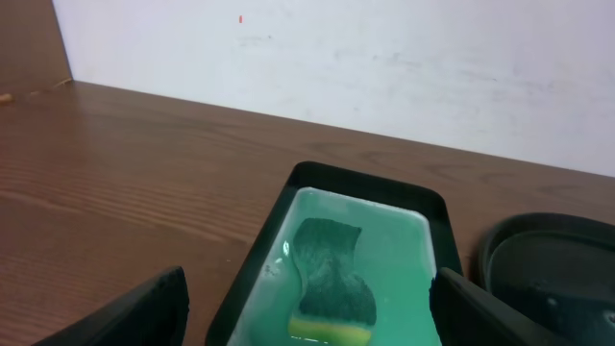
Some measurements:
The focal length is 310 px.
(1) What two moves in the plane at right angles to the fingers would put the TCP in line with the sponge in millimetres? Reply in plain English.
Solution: Needs 18 mm to the right and 126 mm down to point at the sponge.
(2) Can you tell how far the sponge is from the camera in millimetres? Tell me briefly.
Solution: I'd say 234 mm.
